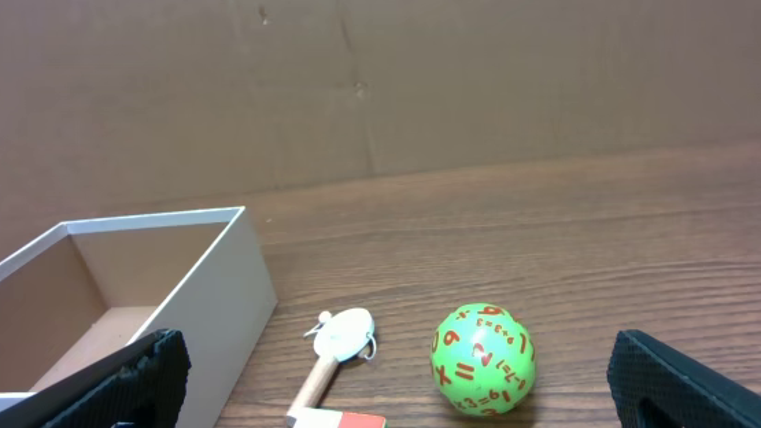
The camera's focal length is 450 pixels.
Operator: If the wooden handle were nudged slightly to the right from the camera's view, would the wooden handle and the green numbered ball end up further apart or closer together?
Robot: Closer together.
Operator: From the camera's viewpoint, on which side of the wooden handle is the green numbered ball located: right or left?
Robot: Right.
